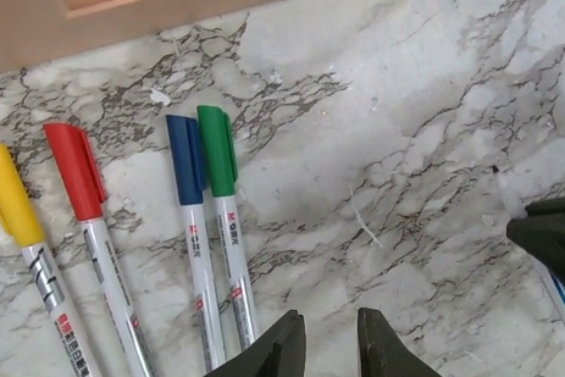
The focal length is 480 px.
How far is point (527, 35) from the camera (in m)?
0.284
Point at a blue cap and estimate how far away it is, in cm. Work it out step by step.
Pixel: (182, 128)
Opposite edges: (181, 116), (195, 203)
Span in the image = sqrt((195 - 181)**2 + (203 - 116)**2) = 88 px
True span ~ 3.9 cm
Distance from the camera = focal length * true span / span in the image = 480 * 3.9 / 88 = 21.3 cm
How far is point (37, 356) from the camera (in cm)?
21.3
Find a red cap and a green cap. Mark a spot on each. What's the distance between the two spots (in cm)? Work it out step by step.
Red cap: at (68, 140), depth ~ 19.8 cm
Green cap: at (215, 122), depth ~ 21.7 cm
Difference across the image ~ 5.7 cm
Depth difference = 21.7 - 19.8 = 1.9 cm
Straight-line distance = sqrt(difference across the image**2 + depth difference**2) = sqrt(5.7**2 + 1.9**2) = 6.0 cm
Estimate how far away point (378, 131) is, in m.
0.257
